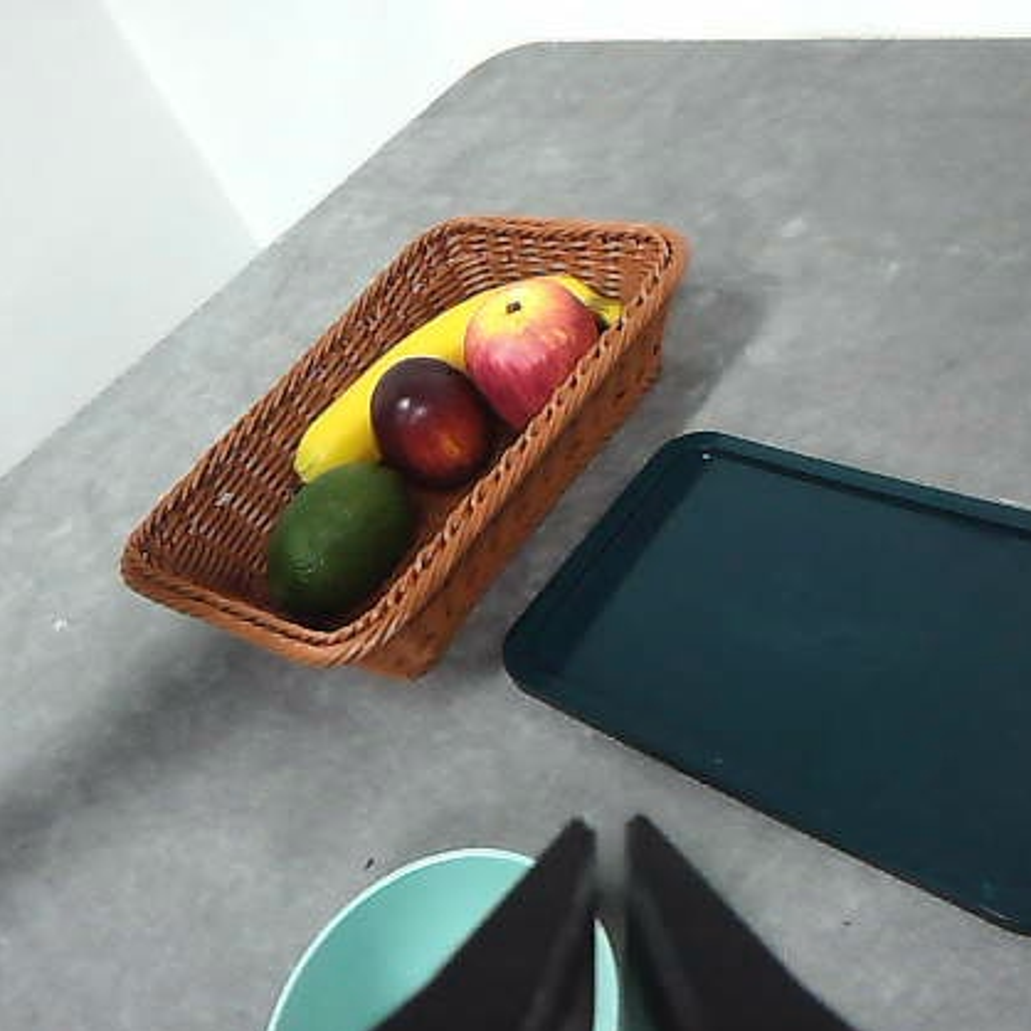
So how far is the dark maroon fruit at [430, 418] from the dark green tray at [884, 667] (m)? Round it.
0.25
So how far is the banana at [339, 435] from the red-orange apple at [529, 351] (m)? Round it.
0.11
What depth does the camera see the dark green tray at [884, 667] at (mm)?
431
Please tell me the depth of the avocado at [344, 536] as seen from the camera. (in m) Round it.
0.52
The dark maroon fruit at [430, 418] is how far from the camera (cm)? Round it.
54
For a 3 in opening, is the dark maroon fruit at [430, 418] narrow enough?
yep
